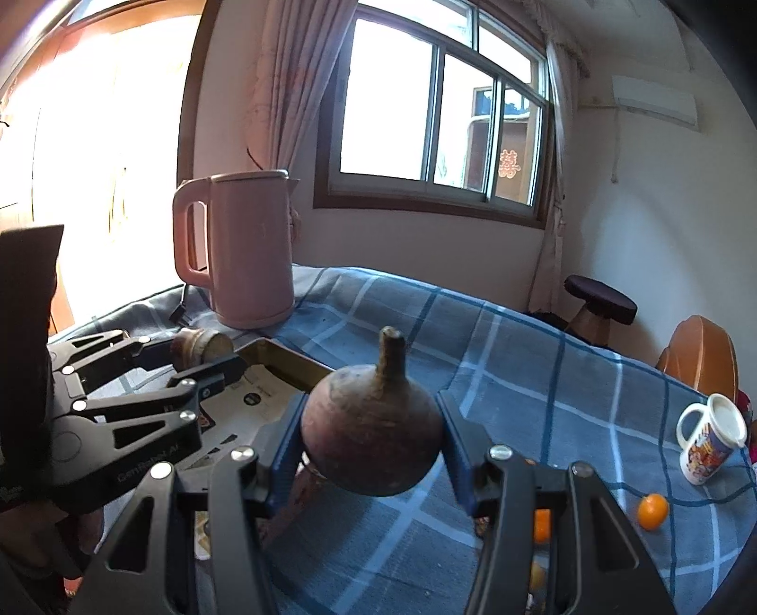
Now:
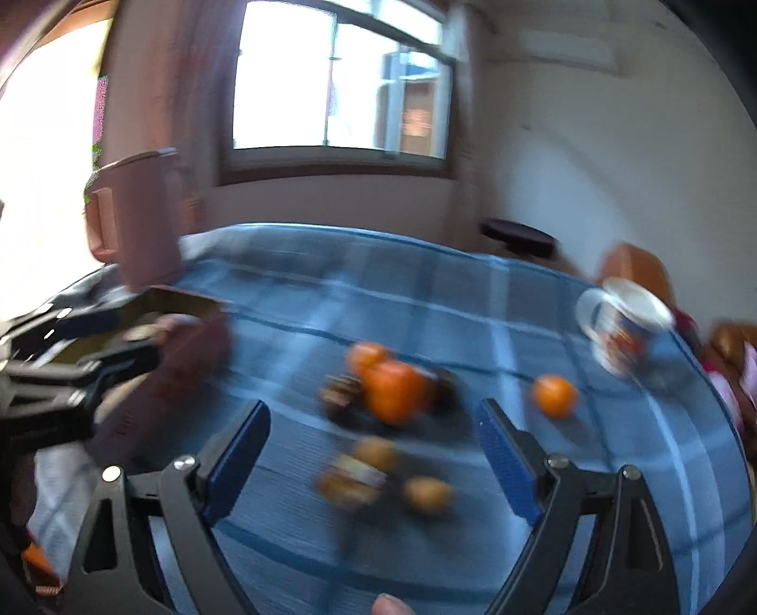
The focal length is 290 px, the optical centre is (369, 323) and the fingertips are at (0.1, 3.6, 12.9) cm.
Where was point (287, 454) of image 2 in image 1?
[440, 572]
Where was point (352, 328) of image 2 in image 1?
[487, 423]
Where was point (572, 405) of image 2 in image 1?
[662, 520]
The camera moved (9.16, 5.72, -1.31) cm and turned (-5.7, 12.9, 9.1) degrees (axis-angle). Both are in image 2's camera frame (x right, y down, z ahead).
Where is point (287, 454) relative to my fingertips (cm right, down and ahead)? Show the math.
Same point in image 1: (440, 572)
Lens distortion: too large to triangulate
Depth ≈ 18.2 cm
Right of the camera ≈ -5.7 cm
Down from the camera ≈ 9.1 cm
From the fingertips = (right, down, depth) - fingertips = (-5.7, 9.1, 18.2) - (0.1, 3.6, 12.9) = (-5.8, 5.5, 5.3) cm
Between the fingers? no
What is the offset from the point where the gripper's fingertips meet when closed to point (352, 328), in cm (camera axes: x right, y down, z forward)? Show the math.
Same point in image 1: (487, 423)
Lens distortion: too large to triangulate
Depth ≈ 31.5 cm
Right of the camera ≈ -1.9 cm
Down from the camera ≈ 0.4 cm
From the fingertips = (right, down, depth) - fingertips = (-1.9, 0.4, 31.5) - (0.1, 3.6, 12.9) = (-2.0, -3.2, 18.6) cm
Between the fingers? no
